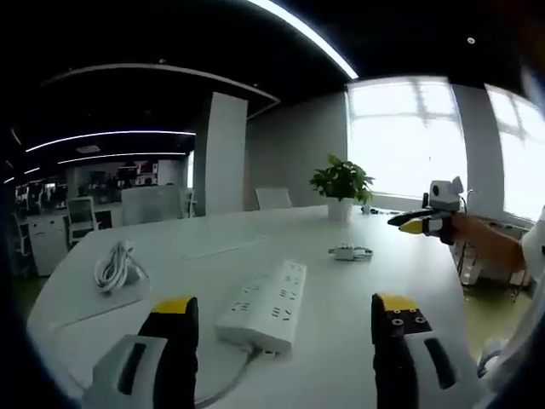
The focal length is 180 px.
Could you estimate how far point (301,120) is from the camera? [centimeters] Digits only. 270.5
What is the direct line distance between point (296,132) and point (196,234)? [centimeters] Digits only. 267.2
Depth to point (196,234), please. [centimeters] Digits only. 60.8
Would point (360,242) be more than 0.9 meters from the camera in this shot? no
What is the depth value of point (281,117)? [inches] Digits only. 116.4
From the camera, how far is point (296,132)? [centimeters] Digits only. 278.7
